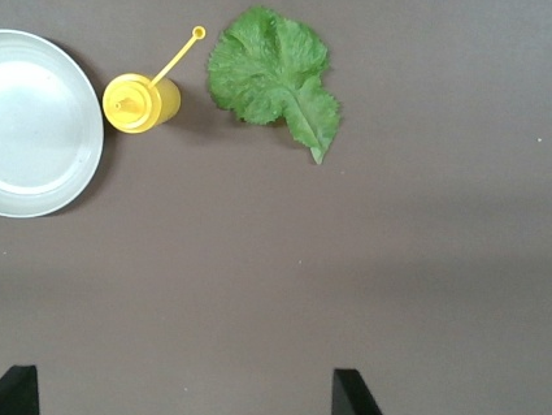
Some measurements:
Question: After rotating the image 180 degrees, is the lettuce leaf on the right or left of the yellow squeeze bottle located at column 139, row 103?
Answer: left

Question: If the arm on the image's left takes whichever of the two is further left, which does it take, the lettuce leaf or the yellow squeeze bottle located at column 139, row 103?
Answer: the yellow squeeze bottle

